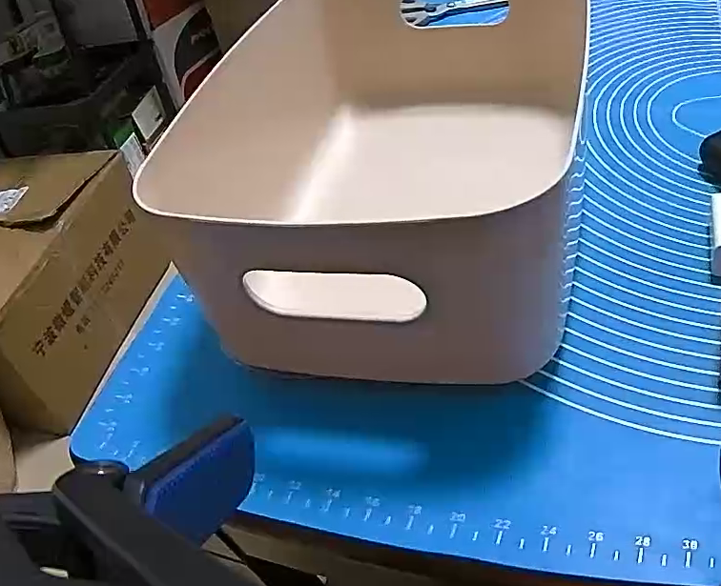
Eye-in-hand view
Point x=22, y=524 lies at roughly 91mm from the camera.
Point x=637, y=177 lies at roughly 418mm from the camera.
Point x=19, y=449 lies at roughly 989mm from the camera.
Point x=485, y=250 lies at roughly 258mm from the camera.
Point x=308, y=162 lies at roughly 485mm from the camera.
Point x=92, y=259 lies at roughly 1030mm from the camera.
